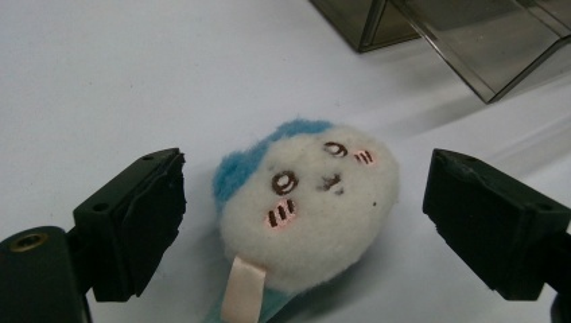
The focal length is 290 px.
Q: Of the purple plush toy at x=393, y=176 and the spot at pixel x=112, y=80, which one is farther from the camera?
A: Can't see any purple plush toy
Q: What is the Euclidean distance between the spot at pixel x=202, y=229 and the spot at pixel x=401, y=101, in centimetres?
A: 11.9
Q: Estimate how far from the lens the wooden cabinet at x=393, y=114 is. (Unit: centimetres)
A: Wooden cabinet not visible
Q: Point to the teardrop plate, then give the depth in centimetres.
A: Teardrop plate not found
